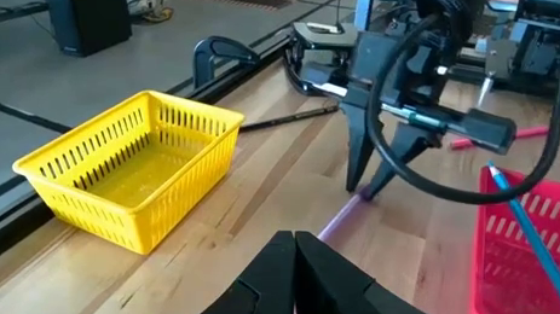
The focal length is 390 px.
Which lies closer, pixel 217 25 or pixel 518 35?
pixel 518 35

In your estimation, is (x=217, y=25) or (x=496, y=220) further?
(x=217, y=25)

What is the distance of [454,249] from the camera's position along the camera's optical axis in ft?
0.99

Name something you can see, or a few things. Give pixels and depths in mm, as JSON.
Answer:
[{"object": "blue pencil", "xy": [533, 246], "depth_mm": 252}]

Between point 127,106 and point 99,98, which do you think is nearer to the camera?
point 127,106

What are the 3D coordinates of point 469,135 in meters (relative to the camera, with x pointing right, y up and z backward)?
(0.153, 0.017, -0.323)

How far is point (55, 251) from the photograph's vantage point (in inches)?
10.71

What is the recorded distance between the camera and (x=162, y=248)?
0.929 feet

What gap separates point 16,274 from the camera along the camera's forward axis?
9.96 inches

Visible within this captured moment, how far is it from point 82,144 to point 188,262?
137mm

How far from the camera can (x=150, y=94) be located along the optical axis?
0.38 metres

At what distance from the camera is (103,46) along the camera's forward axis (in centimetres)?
319.5

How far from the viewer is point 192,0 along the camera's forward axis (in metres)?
4.70

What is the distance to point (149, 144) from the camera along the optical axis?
390 mm

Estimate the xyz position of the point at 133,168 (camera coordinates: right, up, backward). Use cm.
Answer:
(-13.7, -1.1, -36.1)

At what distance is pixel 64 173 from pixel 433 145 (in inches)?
12.18

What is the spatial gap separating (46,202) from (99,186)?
0.05 meters
